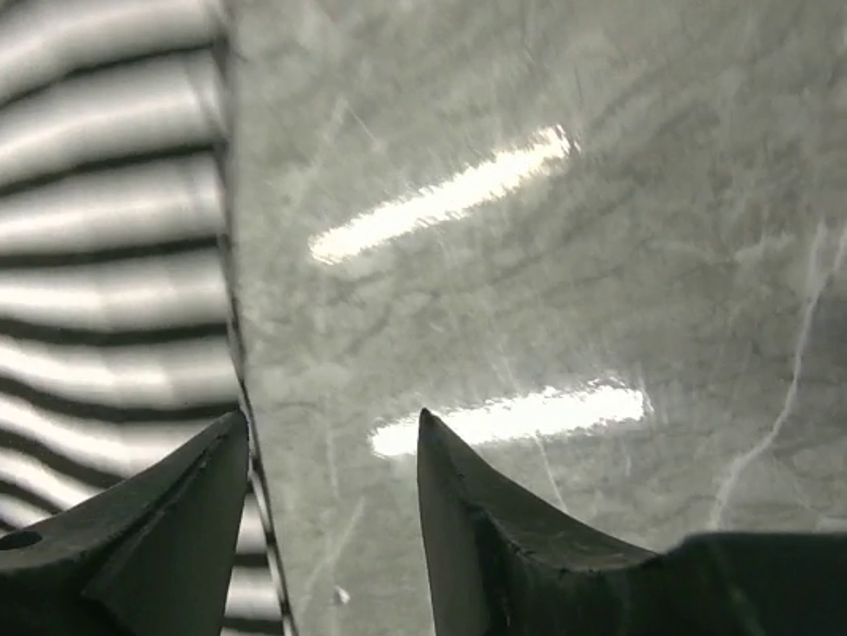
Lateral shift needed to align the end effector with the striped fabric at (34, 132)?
Left: 0.168m
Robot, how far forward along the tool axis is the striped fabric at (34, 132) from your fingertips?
About 0.220m
